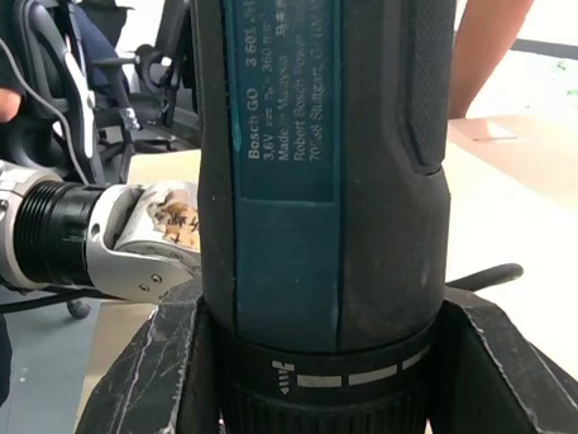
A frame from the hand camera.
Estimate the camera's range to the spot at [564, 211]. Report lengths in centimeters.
It's 43.3 centimetres away.

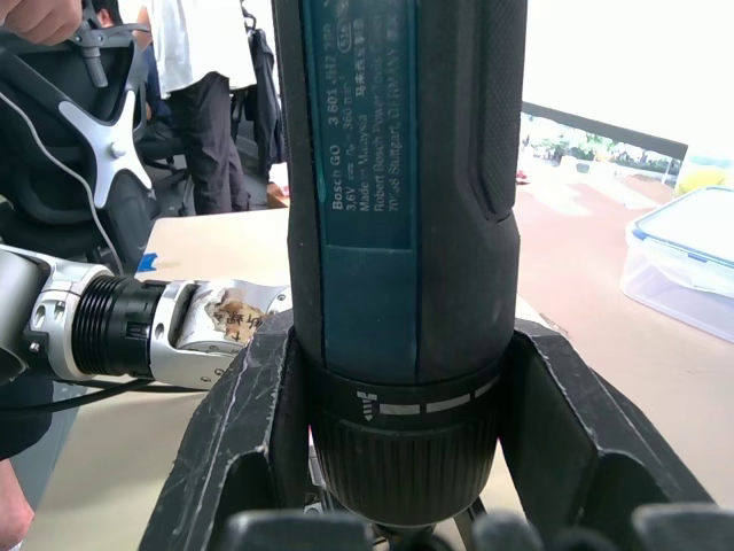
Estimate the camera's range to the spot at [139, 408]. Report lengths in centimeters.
It's 31.6 centimetres away.

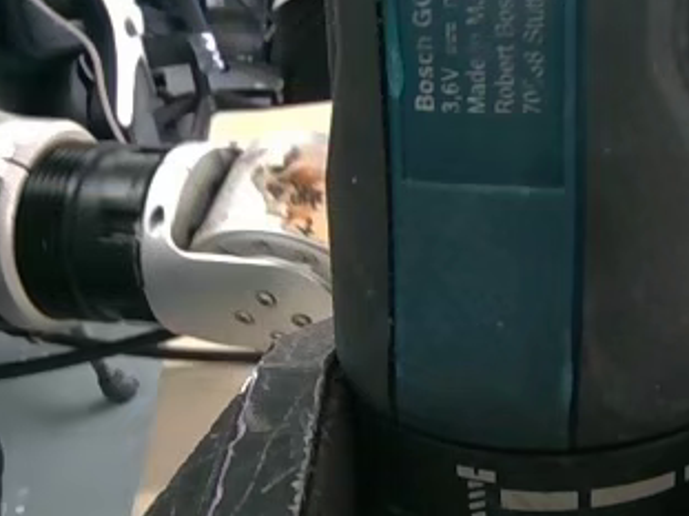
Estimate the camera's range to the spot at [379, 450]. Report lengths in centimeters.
It's 7.6 centimetres away.

